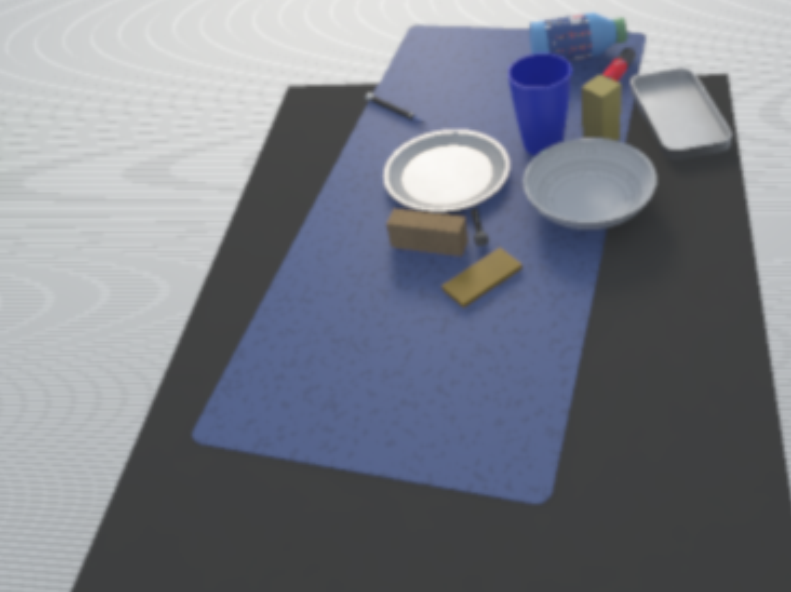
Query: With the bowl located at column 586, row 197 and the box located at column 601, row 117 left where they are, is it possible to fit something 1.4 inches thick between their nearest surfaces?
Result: no
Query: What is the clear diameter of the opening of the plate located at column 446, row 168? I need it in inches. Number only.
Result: 5.0
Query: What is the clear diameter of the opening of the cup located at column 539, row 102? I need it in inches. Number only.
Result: 2.5
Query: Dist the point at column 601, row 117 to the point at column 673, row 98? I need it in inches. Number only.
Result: 5.1
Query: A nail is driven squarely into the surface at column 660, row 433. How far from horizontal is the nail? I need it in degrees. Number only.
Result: 90
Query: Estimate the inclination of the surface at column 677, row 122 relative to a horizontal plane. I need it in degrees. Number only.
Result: 0
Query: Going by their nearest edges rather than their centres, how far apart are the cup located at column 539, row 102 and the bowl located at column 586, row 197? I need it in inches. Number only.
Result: 0.8
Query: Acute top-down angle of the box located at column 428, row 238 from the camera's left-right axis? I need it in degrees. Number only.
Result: 19
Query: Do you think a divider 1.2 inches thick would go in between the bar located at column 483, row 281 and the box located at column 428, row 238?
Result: no
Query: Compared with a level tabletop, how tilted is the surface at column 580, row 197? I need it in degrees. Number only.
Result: 0
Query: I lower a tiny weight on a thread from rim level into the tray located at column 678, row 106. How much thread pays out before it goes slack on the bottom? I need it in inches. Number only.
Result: 0.5
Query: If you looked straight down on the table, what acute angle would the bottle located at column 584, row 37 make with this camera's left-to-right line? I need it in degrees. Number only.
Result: 3
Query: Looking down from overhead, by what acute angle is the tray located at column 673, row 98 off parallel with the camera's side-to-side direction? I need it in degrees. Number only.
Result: 84
